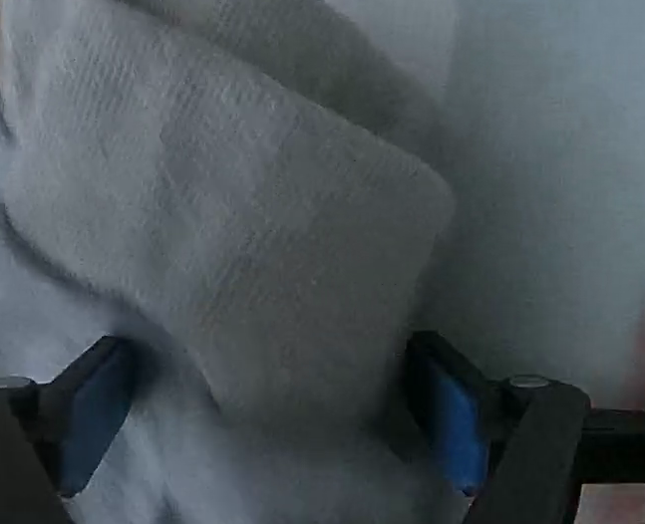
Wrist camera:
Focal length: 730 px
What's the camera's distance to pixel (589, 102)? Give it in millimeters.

115 millimeters

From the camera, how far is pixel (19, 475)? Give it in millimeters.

71 millimeters

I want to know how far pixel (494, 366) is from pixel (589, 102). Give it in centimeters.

4.7 centimeters

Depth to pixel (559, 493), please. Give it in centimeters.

7.1 centimeters

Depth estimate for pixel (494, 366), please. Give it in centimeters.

12.7 centimeters

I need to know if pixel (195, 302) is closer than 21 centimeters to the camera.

Yep

